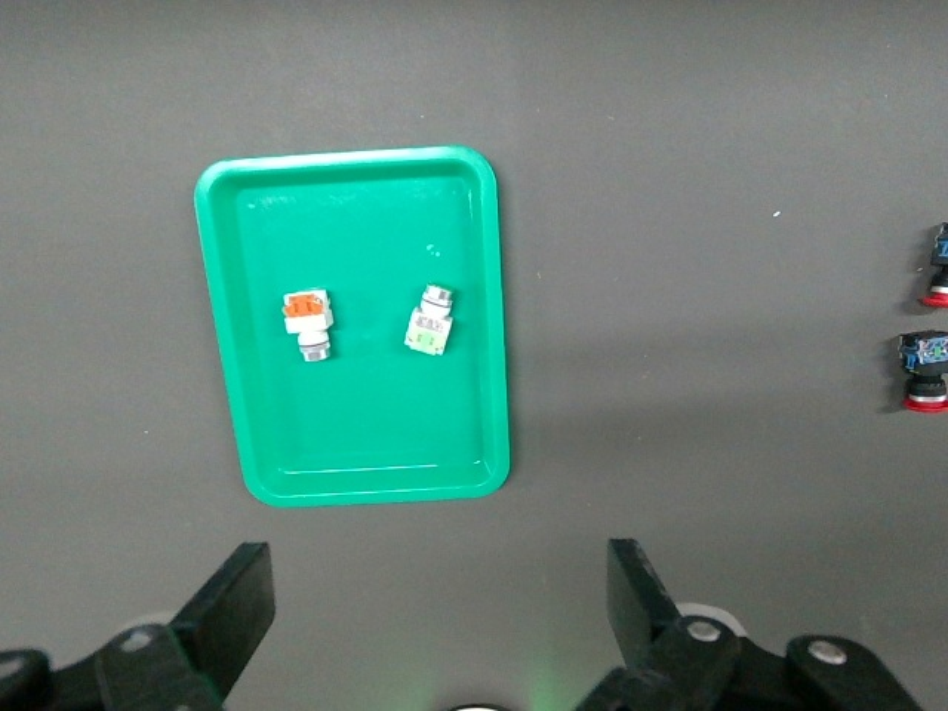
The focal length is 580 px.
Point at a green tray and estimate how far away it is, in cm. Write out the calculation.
Location: (382, 422)
Opposite edges: (343, 152), (365, 501)
Span in pixels = √((365 − 343)² + (501 − 152)²) = 350 px
Actual span ≈ 33.0 cm
Distance = focal length × actual span / span in pixels = 580 × 33.0 / 350 = 54.7 cm
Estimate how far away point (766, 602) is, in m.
0.639
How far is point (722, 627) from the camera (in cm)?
10.6
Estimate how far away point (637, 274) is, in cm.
54.4
